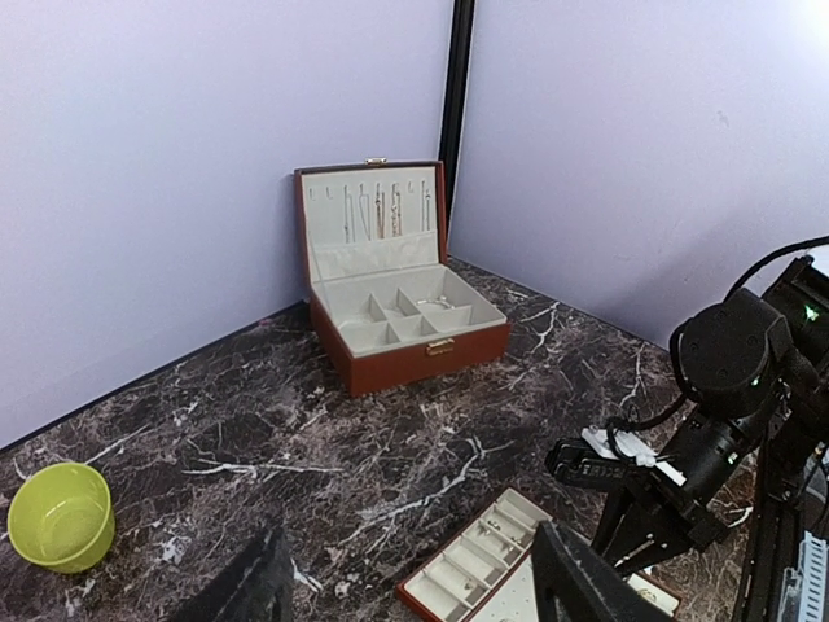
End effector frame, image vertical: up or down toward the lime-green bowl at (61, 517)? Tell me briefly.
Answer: In the picture, down.
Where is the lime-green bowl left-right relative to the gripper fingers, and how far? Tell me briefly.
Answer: About 33.7 cm left.
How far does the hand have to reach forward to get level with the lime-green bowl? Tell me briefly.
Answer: Roughly 13.9 cm.
